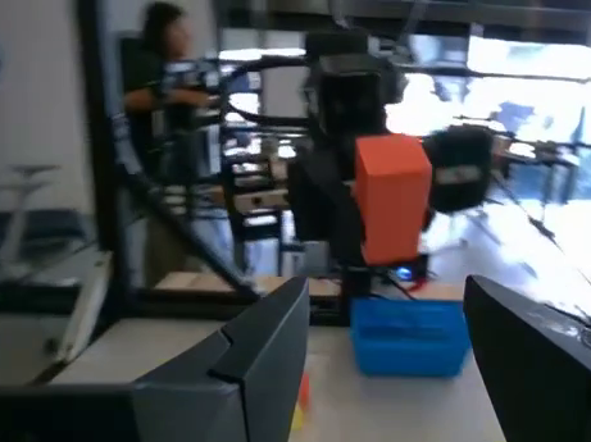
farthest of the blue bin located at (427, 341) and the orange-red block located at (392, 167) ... The blue bin.
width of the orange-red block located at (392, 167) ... 1.3 inches.
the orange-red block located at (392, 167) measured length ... 2.6 inches.
